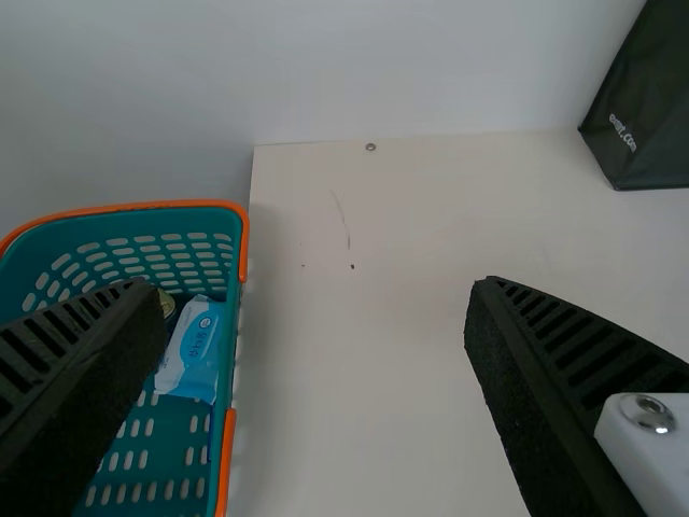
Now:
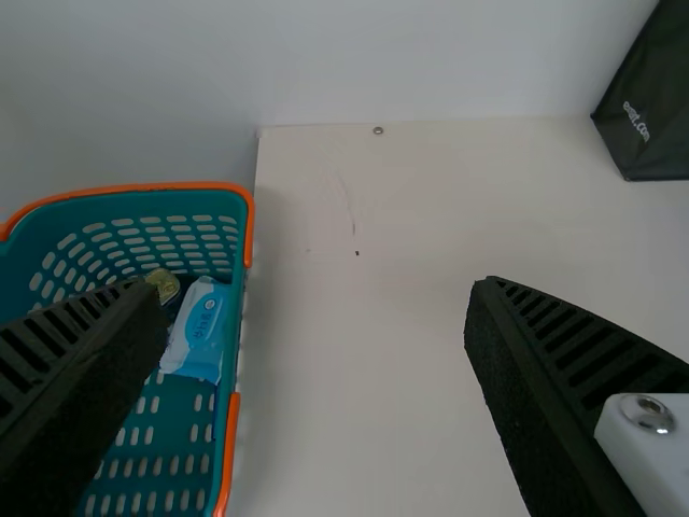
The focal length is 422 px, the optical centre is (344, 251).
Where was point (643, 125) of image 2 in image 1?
[629, 136]
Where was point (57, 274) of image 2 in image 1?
[51, 294]
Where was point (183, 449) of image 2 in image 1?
[178, 473]
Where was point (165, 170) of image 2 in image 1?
[160, 191]
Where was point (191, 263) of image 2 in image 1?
[186, 282]
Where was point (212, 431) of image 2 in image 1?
[208, 453]
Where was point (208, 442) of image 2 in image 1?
[203, 464]
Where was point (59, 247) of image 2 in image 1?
[53, 267]
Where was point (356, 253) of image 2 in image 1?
[351, 267]
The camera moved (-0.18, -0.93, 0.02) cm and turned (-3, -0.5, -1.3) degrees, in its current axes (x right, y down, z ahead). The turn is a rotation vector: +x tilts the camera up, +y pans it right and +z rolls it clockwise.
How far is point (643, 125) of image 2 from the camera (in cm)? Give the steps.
In image 1: (629, 136)
Lens distortion: small
With the camera's turn undone = (629, 136) rotated by (3, 0.5, 1.3) degrees = (642, 118)
Disparity in y = 118 - 125 = -7 px, too small to triangulate
Depth by eye: about 51.8 cm
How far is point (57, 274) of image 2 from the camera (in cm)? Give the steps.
In image 1: (51, 294)
Lens distortion: small
With the camera's turn undone = (51, 294) rotated by (3, 0.5, 1.3) degrees = (57, 265)
Disparity in y = 265 - 274 = -9 px, too small to triangulate
Depth by eye: about 48.8 cm
